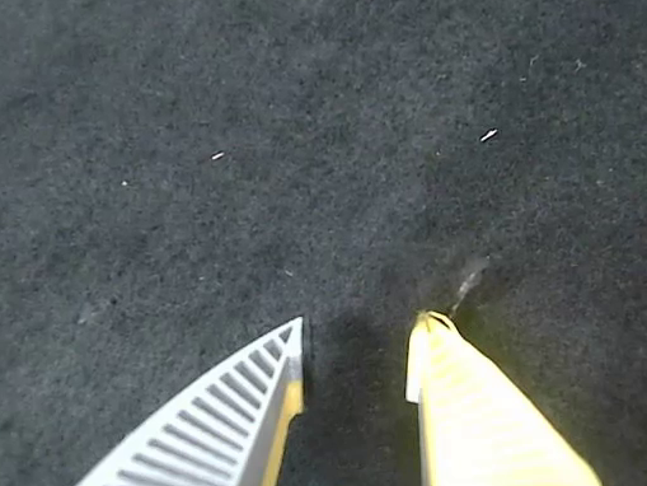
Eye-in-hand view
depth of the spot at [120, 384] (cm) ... 14
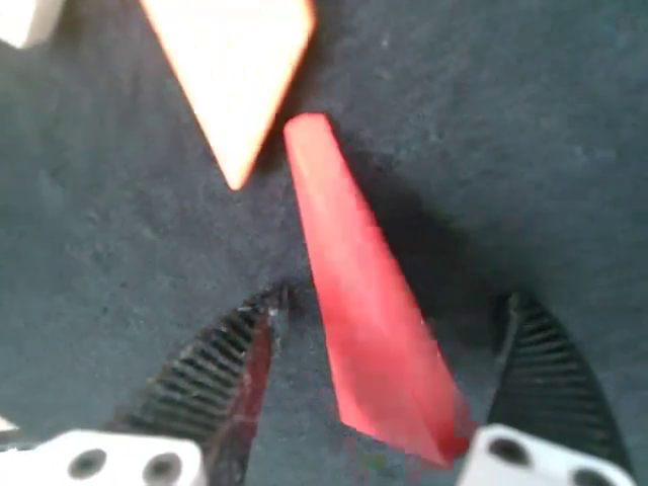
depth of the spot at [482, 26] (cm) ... 7
